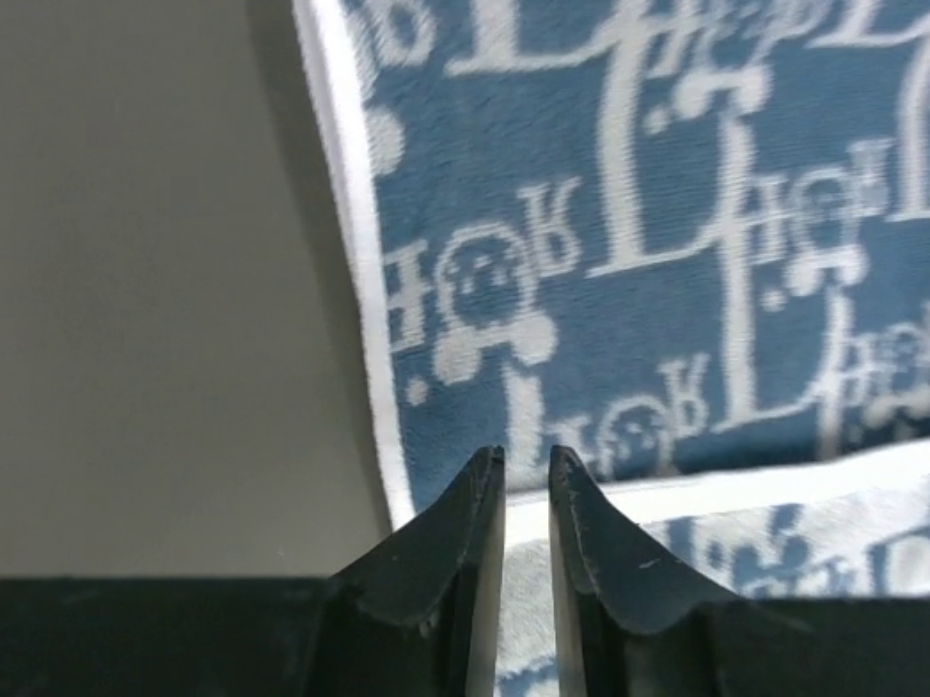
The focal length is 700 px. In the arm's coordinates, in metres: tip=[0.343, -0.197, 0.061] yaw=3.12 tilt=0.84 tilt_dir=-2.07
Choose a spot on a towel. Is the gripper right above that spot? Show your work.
Towel: pixel (691, 213)
Where the gripper would land: (463, 430)
Gap right in the image ≈ 0.070 m
Gap up in the image ≈ 0.057 m
Image right, in the arm's axes = (cos(yaw), sin(yaw)) = (cos(3.12), sin(3.12)) = (-1.000, 0.022)
Image up, in the arm's axes = (-sin(yaw), cos(yaw)) = (-0.022, -1.000)
Move = gap right · image right + gap up · image up = 0.070 · (-1.000, 0.022) + 0.057 · (-0.022, -1.000) = (-0.071, -0.055) m
New position = tip + move = (0.343, -0.197) + (-0.071, -0.055) = (0.272, -0.252) m
Distance to move = √((-0.071)² + (-0.055)²) = 0.090 m
Lined up (within 0.02 m)? 0.090 ≥ 0.02, so no
